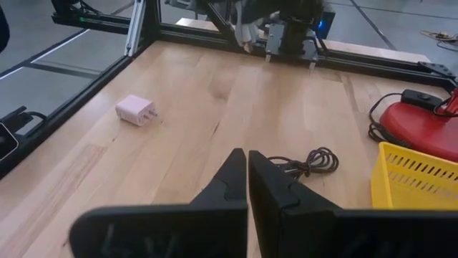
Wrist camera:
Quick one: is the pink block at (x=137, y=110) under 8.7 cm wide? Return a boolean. true
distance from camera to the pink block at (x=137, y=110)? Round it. 35 cm
